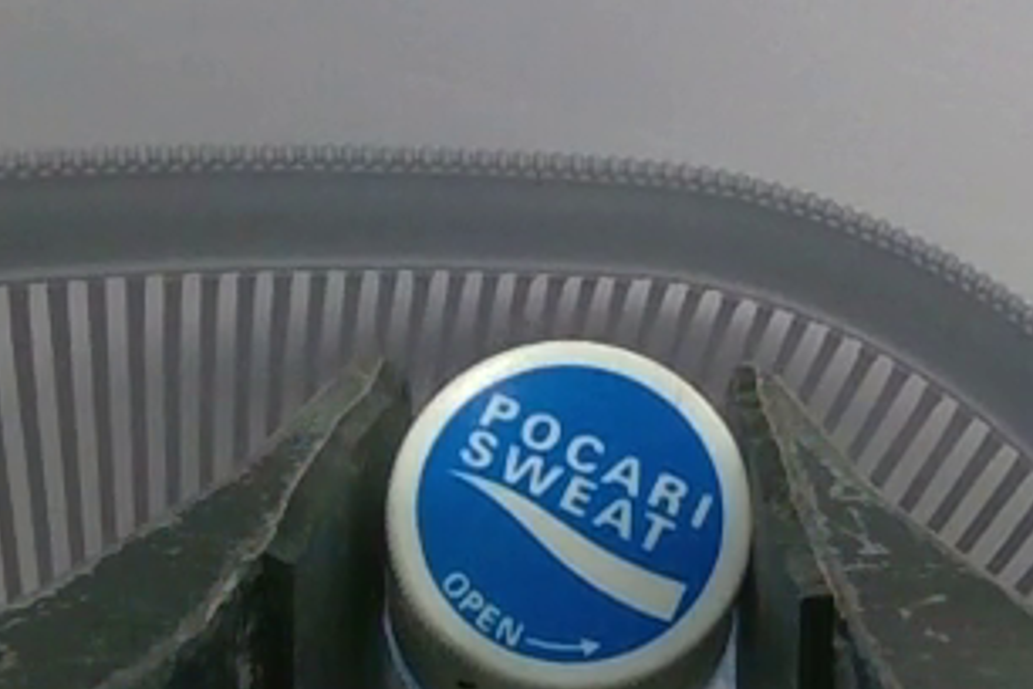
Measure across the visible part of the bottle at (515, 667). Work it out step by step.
Real span ~ 2.7 cm
Opposite edges: (393, 667), (727, 667)
Span in the image = 727 - 393 = 334 px
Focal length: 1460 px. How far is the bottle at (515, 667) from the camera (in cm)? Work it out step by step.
Distance = focal length * real span / span in the image = 1460 * 2.7 / 334 = 11.8 cm
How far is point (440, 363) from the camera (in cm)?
24.1
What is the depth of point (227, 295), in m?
0.224
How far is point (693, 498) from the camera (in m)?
0.115
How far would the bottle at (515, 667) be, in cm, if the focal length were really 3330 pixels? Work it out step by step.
Distance = focal length * real span / span in the image = 3330 * 2.7 / 334 = 26.9 cm
